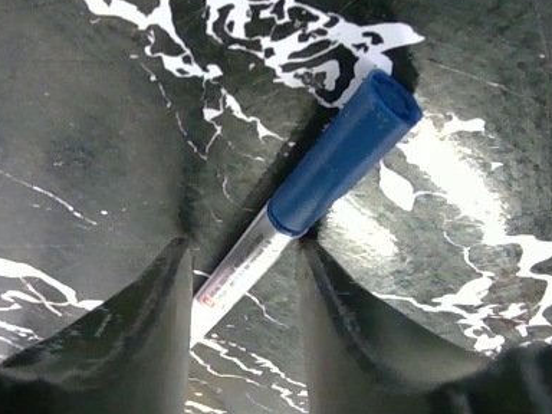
If I'm looking through this camera, how far away is the marker at 339,161 in mm?
106 mm.
Of the spot at 283,141 and the spot at 266,9, which one is farther from the camera?
The spot at 283,141.
What's the depth to the spot at 181,71 in mm?
103 mm.
